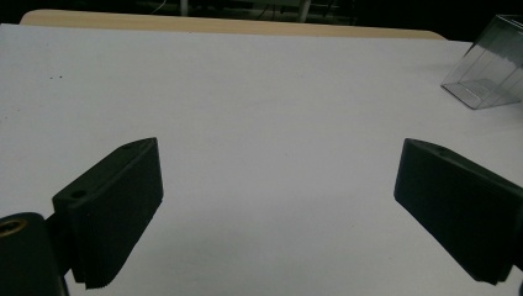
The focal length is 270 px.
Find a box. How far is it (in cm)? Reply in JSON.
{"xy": [490, 70], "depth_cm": 34.9}
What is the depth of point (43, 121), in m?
0.216
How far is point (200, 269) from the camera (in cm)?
16.3
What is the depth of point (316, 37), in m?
0.433
